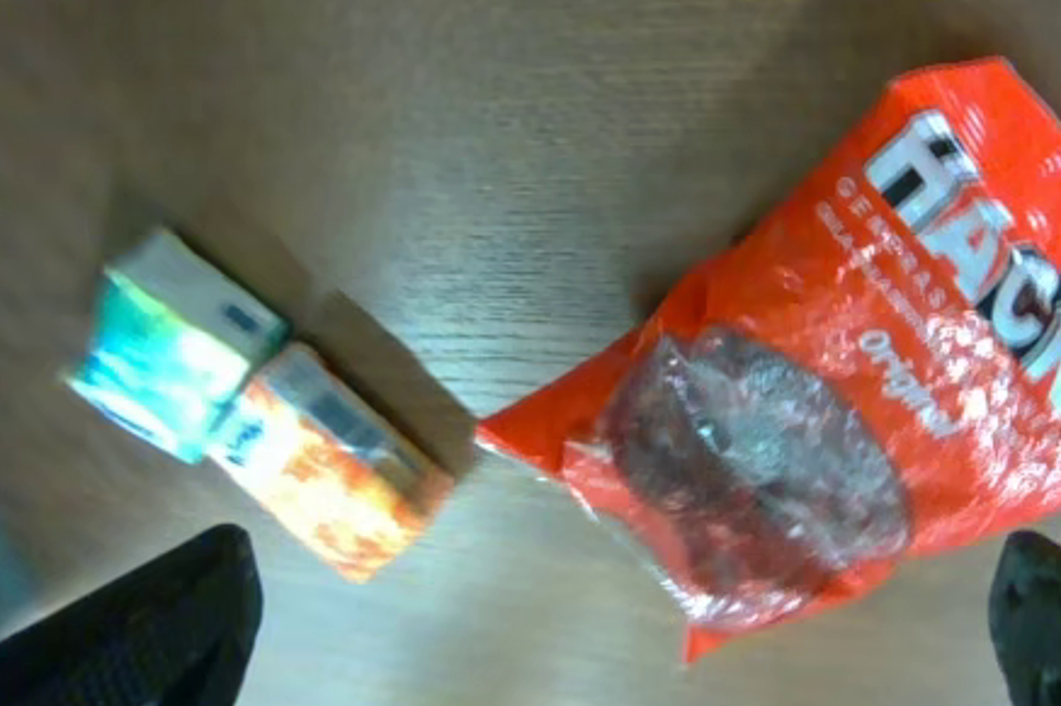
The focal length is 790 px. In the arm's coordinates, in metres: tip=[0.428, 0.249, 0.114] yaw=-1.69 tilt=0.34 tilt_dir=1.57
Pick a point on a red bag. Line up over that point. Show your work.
Red bag: at (950, 353)
Going straight down, the gripper lands at: (762, 264)
Error right in the image ≈ 0.041 m
Error up in the image ≈ -0.014 m
Image right, in the arm's axes = (cos(yaw), sin(yaw)) = (cos(-1.69), sin(-1.69)) = (-0.119, -0.993)
Image up, in the arm's axes = (-sin(yaw), cos(yaw)) = (0.993, -0.119)
Move = error right * image right + error up * image up = 0.041 * (-0.119, -0.993) + (-0.014) * (0.993, -0.119) = (-0.019, -0.039) m
Target = tip + move = (0.428, 0.249) + (-0.019, -0.039) = (0.409, 0.210) m
Length of the move = sqrt((-0.019)^2 + (-0.039)^2) = 0.043 m
Lined up before moving (within 0.02 m)? 0.043 >= 0.02, so no
